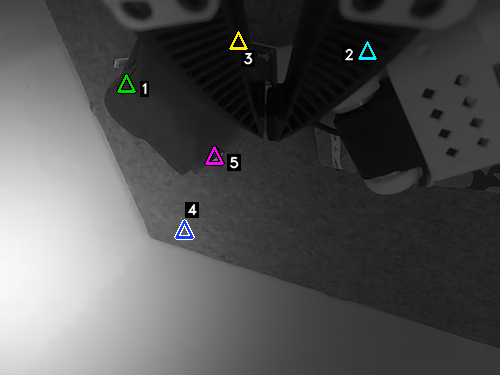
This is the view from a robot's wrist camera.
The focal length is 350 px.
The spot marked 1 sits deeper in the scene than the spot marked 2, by 32 centimetres.
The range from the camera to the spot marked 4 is 67 centimetres.
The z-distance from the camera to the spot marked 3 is 9 centimetres.
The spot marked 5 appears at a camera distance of 47 centimetres.
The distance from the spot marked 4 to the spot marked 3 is 60 centimetres.
